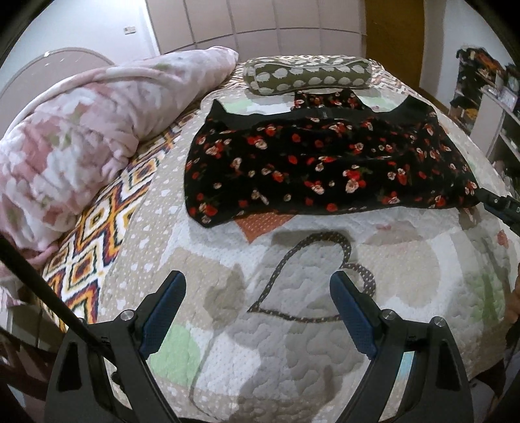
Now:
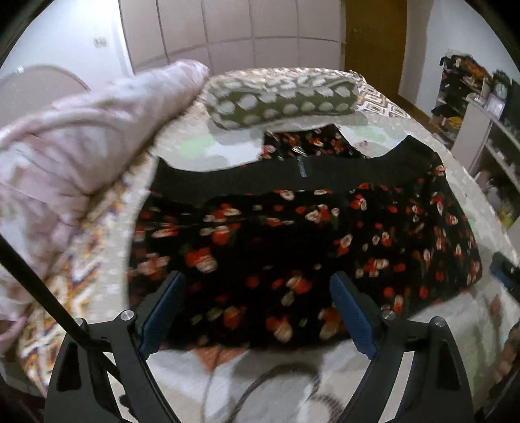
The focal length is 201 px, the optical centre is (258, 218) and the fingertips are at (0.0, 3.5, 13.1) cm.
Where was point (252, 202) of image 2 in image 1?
[289, 123]
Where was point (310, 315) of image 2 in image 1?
[336, 178]
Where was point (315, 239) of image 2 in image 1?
[336, 141]
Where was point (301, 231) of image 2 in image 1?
[325, 134]
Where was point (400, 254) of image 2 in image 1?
[400, 155]
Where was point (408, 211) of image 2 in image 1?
[406, 136]
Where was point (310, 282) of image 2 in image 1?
[334, 158]
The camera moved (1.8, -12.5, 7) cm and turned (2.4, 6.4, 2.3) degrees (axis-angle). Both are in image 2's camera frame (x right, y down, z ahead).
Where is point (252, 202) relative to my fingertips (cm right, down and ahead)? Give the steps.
In image 1: (289, 123)
Lens distortion: too large to triangulate
Depth ≈ 24.1 cm
Right of the camera = (x - centre x) × depth / focal length = (252 - 258) × 24.1 / 201 = -0.7 cm
Down from the camera = (y - centre y) × depth / focal length = (202 - 218) × 24.1 / 201 = -1.9 cm
From the fingertips = (right, down, depth) - fingertips = (-0.7, -1.9, 24.1) - (0.0, 3.5, 13.1) = (-0.7, -5.4, 11.0) cm
Would closing now pinch that exact spot? no
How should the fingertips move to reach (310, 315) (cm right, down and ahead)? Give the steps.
In image 1: (336, 178)
Lens distortion: too large to triangulate
Depth ≈ 15.2 cm
Right of the camera ≈ 4.5 cm
Down from the camera ≈ 8.3 cm
From the fingertips = (right, down, depth) - fingertips = (4.5, 8.3, 15.2) - (0.0, 3.5, 13.1) = (4.5, 4.8, 2.1) cm
Would closing now pinch that exact spot? no
